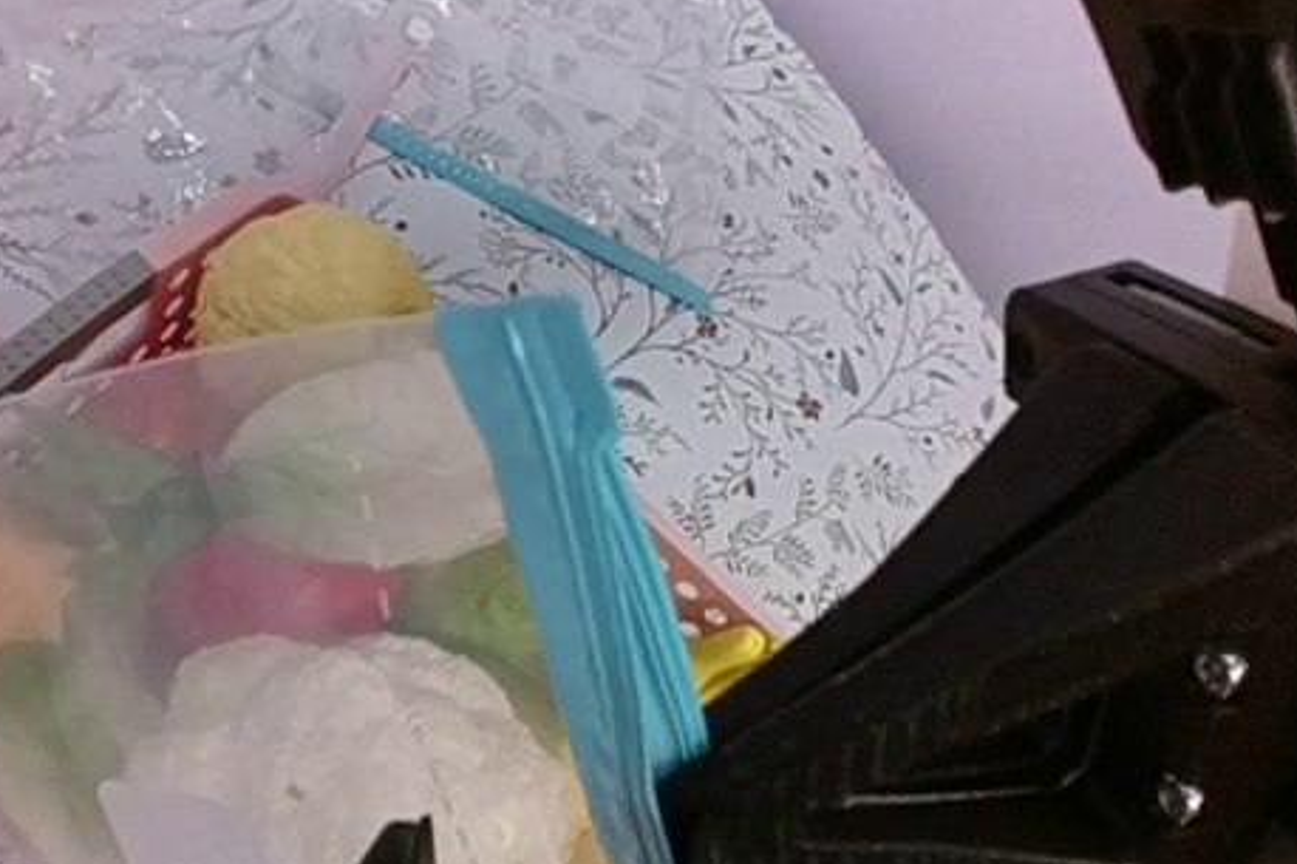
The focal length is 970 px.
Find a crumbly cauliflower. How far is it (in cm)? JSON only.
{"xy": [327, 743], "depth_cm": 18.4}
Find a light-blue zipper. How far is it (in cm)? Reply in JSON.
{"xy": [621, 743], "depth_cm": 9.3}
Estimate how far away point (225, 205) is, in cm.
29.9
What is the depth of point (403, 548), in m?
0.232
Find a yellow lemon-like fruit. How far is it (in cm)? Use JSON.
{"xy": [307, 267], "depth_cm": 26.0}
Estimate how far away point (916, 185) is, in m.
0.765
